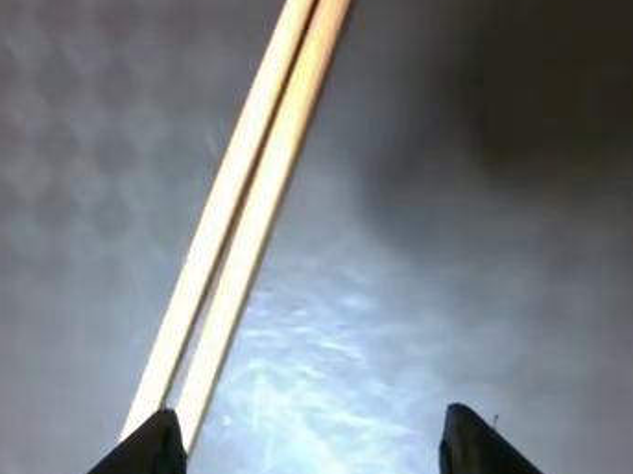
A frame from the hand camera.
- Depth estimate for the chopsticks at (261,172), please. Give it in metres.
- 0.152 m
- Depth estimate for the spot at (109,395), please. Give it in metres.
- 0.176 m
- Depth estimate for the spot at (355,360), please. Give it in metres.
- 0.158 m
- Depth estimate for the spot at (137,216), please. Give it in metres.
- 0.162 m
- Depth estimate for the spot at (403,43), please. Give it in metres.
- 0.139 m
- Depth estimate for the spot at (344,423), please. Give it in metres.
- 0.162 m
